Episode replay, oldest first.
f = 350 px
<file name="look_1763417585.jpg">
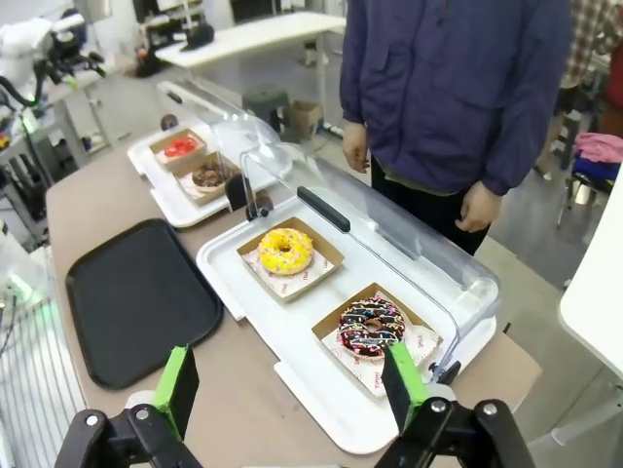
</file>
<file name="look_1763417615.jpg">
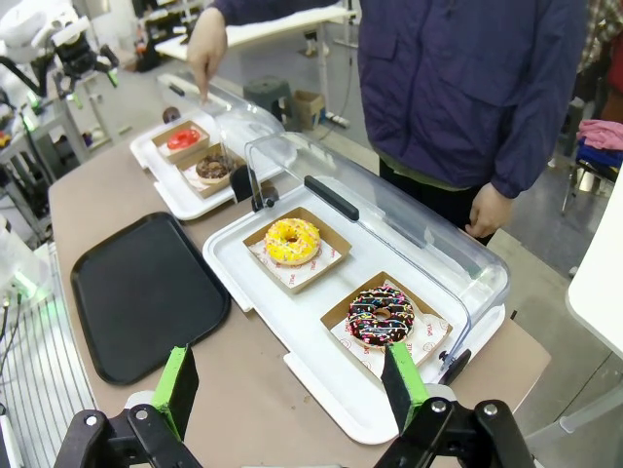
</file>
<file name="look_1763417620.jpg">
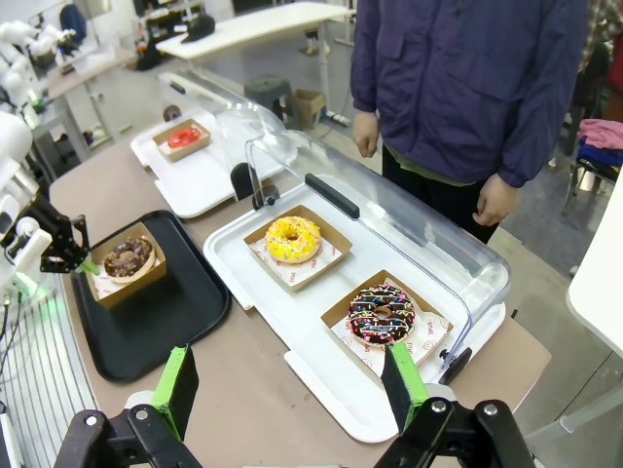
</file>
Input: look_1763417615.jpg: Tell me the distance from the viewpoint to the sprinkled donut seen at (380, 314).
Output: 47.8 cm
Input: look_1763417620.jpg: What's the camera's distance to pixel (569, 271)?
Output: 129.3 cm
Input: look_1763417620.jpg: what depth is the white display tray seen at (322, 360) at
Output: 46.9 cm
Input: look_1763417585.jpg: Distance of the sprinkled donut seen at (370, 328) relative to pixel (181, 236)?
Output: 42.0 cm
